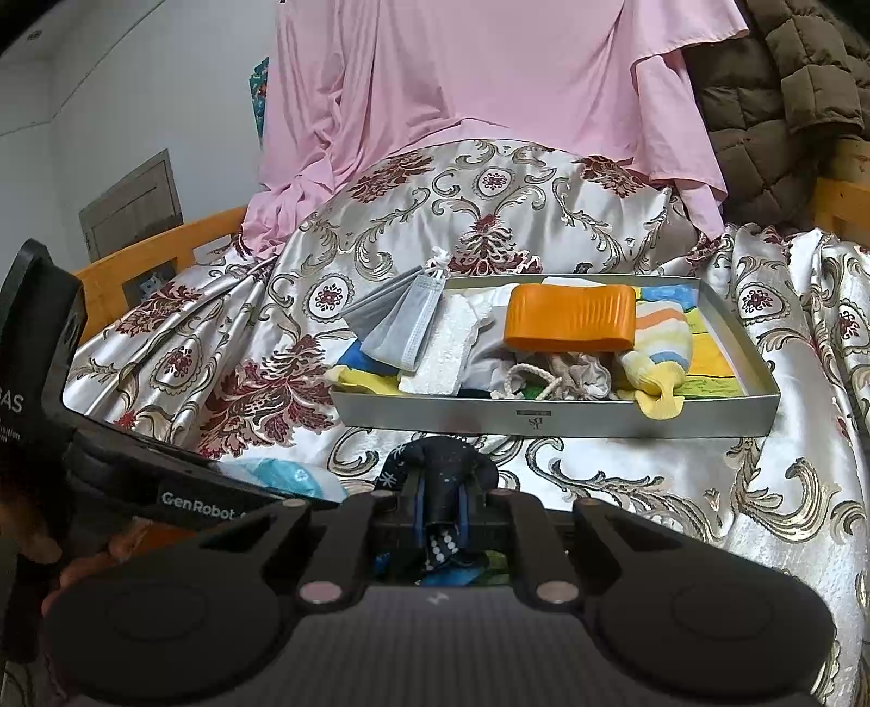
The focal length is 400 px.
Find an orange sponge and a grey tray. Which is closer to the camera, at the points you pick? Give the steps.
Orange sponge: at (548, 317), depth ≈ 26.7 cm
Grey tray: at (747, 416), depth ≈ 20.8 cm
Depths: 20.8 < 26.7
Closer to the camera: grey tray
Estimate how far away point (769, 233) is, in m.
0.37
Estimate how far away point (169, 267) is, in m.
0.62
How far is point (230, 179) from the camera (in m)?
1.11
